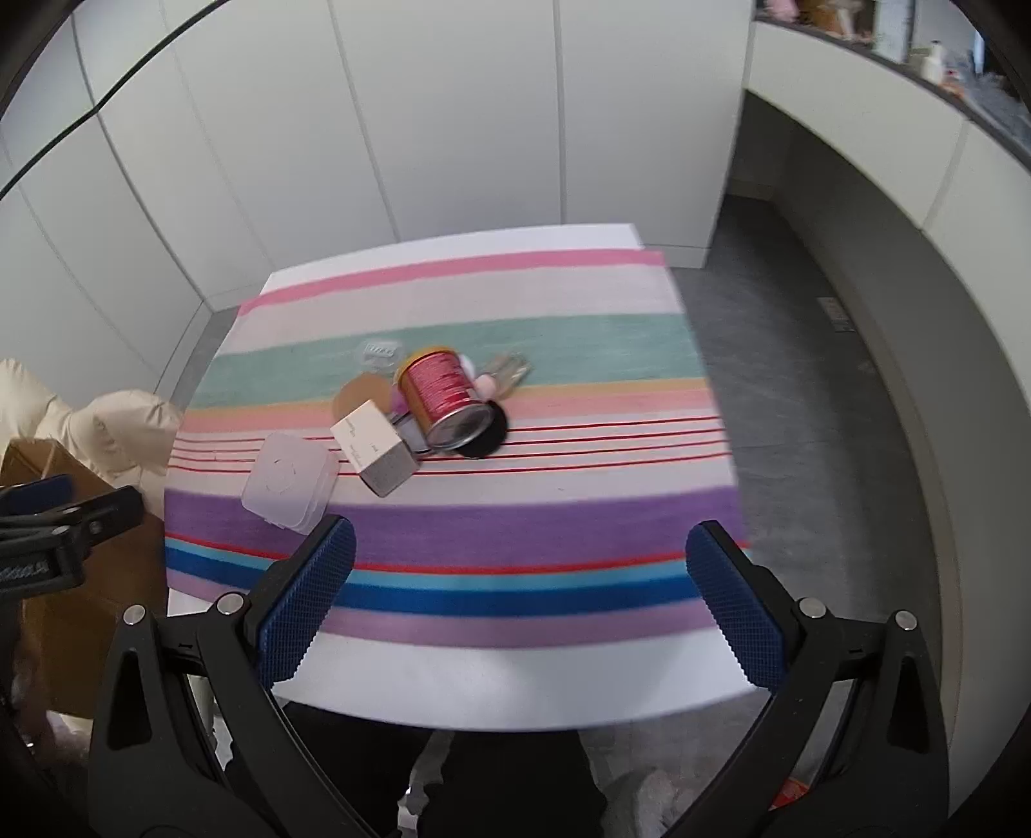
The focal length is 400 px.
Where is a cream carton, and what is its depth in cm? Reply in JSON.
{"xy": [381, 448], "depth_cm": 28.0}
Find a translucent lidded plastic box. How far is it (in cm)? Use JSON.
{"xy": [289, 481], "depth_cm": 29.8}
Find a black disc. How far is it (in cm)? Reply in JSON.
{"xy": [487, 429], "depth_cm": 33.1}
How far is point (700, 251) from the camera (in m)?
1.040
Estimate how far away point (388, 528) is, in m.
0.299
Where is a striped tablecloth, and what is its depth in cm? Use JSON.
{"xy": [516, 529], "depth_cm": 29.2}
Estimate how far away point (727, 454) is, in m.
0.308
